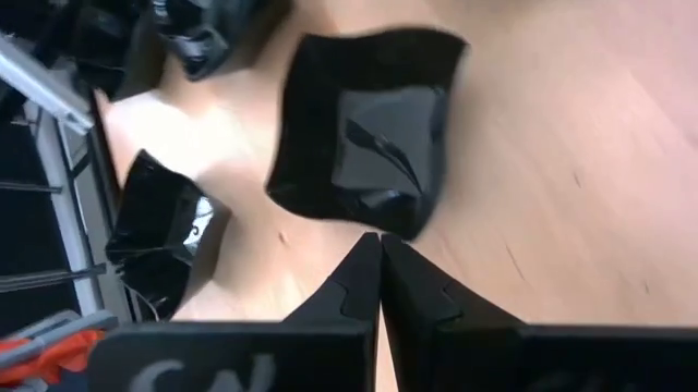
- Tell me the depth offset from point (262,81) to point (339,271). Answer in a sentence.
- Depth difference is -16.2 centimetres.
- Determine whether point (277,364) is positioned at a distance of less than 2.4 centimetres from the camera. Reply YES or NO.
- NO
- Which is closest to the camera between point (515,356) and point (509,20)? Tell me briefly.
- Looks like point (515,356).
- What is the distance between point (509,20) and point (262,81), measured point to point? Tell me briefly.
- Somewhere around 15.3 centimetres.
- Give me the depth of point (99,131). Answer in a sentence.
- It's about 33.8 centimetres away.
